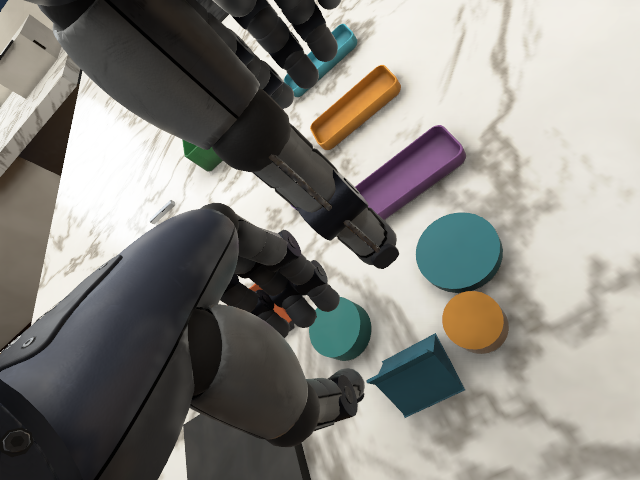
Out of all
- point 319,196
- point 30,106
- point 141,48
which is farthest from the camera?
point 30,106

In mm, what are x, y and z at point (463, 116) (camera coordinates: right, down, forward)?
(147, -126, 377)

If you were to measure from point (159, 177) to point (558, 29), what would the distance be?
0.670m

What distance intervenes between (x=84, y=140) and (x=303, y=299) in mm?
1234

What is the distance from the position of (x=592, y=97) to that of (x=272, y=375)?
0.357 meters

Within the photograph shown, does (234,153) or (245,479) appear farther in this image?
(245,479)

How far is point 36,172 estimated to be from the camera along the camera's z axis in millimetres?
2243

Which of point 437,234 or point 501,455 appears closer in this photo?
point 501,455

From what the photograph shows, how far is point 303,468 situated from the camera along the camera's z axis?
12.59 inches

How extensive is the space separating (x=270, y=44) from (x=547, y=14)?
13.30 inches

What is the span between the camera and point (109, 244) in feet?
2.434

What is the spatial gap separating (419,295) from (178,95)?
0.285 meters

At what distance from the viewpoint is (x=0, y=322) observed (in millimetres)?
3064

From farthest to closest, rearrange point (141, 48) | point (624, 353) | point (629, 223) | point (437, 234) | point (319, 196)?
point (437, 234) → point (629, 223) → point (624, 353) → point (319, 196) → point (141, 48)

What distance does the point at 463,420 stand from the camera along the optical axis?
0.892ft

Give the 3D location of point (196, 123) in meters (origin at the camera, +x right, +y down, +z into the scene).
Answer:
(-0.030, -0.028, 0.090)

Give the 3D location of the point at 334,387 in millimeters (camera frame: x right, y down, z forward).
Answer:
(6, 58, 145)

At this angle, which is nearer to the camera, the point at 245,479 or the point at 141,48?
the point at 141,48

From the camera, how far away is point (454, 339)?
0.278m

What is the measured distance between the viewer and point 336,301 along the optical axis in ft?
0.652

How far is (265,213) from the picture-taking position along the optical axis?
1.634ft

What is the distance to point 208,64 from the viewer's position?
0.084 m

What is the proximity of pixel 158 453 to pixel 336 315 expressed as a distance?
0.905ft
